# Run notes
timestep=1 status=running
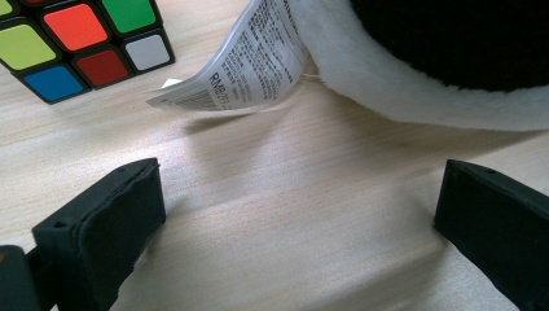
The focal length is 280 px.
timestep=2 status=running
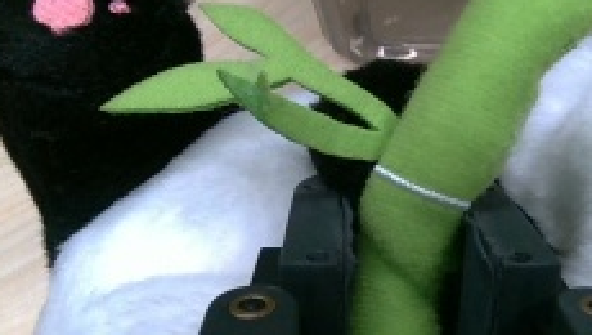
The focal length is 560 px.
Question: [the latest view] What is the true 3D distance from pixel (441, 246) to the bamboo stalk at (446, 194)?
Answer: ~0.9 centimetres.

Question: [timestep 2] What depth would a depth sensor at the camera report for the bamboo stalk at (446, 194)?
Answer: ~8.4 centimetres.

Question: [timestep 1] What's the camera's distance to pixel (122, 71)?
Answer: ~12.0 centimetres.

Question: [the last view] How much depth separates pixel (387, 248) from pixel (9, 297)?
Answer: ~13.2 centimetres.

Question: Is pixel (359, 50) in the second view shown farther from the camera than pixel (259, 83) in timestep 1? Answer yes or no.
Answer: Yes.

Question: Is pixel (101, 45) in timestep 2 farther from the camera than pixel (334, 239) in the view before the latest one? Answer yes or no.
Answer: Yes.

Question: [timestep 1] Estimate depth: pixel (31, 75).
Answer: ~10.4 centimetres.

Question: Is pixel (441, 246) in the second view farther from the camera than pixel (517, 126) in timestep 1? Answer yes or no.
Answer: Yes.

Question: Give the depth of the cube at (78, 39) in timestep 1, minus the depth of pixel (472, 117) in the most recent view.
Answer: 2.1 centimetres.

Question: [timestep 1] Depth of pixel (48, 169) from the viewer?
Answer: ~10.6 centimetres.

